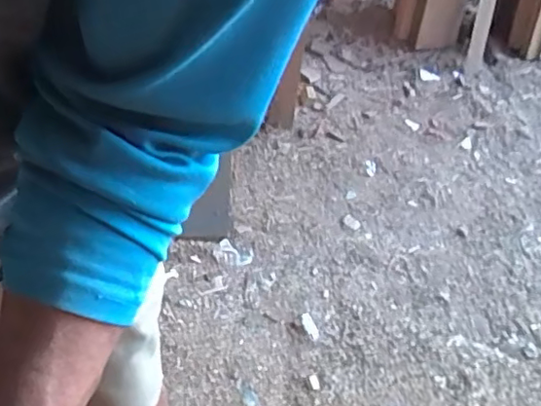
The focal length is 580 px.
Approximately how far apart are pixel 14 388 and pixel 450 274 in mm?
1225

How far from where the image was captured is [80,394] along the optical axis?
27.3 cm

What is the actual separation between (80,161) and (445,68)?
176.0 centimetres

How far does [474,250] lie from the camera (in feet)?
4.723

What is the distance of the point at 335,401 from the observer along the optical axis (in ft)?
3.627

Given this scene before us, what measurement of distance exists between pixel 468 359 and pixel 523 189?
1.812 ft

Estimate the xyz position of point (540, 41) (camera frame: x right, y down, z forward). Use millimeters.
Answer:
(765, -460, 1938)

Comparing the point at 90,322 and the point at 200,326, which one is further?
the point at 200,326

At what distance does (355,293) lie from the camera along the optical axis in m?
1.292

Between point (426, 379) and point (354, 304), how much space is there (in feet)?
0.670

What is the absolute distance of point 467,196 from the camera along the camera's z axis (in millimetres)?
1536

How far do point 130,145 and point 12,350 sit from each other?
121mm

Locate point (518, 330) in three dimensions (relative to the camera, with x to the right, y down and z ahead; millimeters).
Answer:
(498, 274, 1296)

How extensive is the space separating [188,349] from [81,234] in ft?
2.969

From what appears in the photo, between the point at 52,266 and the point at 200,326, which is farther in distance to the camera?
the point at 200,326

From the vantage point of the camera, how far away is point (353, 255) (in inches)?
53.49

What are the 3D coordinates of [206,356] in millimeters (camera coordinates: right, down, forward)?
(-132, 312, 1129)

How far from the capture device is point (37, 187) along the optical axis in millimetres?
284

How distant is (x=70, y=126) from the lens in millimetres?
280

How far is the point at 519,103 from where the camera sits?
1.838m
